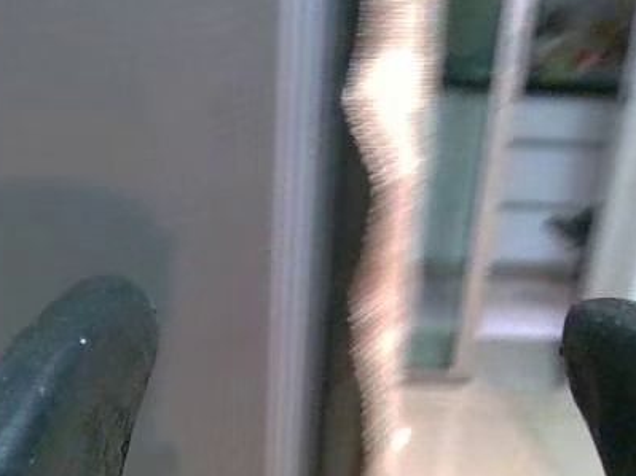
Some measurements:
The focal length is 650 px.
Of the pair the point at (577, 365) and the point at (319, 51), the one farther out is the point at (319, 51).
Along the camera's viewing axis, the point at (278, 39) is 8in out.
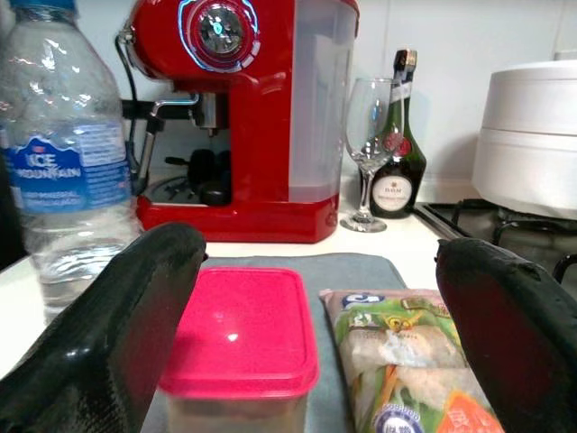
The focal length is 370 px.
Of the pair the point at (27, 45) and the point at (522, 266), the one farther out is the point at (27, 45).
Along the camera's viewing axis, the point at (416, 230) is 20in out.
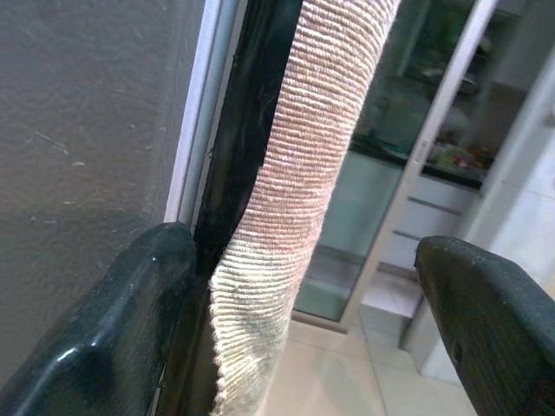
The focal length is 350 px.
Of the pair the point at (449, 82) and the point at (176, 126), the one farther out is the point at (449, 82).
Along the camera's viewing axis, the point at (93, 29) is 3in out.
